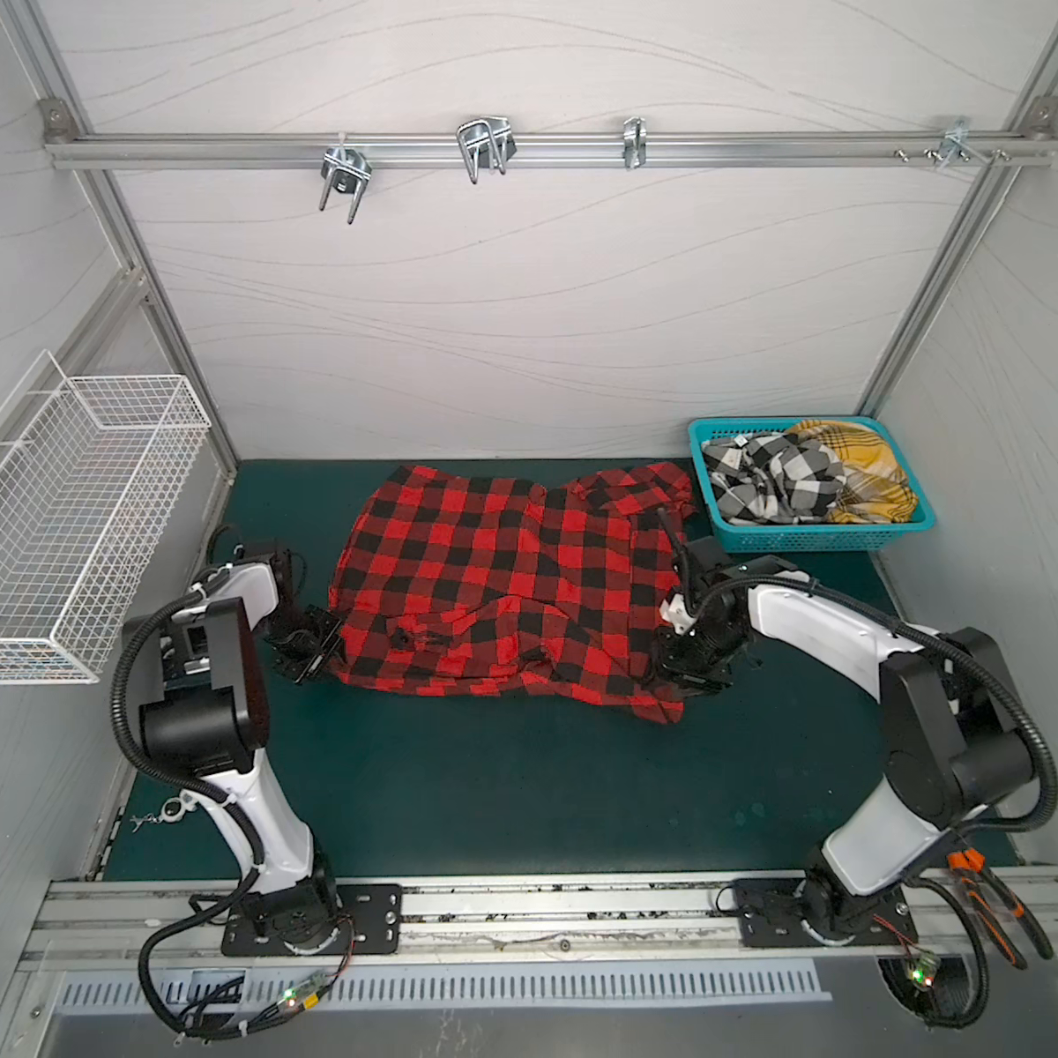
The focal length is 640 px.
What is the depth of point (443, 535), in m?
1.125
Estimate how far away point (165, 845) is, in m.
0.816
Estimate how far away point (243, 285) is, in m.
0.993
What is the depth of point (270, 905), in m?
0.640
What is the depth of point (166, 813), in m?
0.819
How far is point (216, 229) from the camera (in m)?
0.928
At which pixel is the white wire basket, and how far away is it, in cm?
(30, 555), 70.1 cm
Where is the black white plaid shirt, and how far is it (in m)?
(755, 478), 1.126 m
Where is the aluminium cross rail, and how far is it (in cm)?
(59, 149), 78.7 cm
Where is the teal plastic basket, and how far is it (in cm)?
(703, 431), 117.9 cm
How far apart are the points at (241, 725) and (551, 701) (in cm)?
50.6
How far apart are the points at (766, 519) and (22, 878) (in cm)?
112.0
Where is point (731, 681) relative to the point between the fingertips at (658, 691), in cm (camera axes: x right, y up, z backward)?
7.7, 3.4, 7.5
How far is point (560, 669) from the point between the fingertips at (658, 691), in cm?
13.9
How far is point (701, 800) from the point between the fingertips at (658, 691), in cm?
14.6
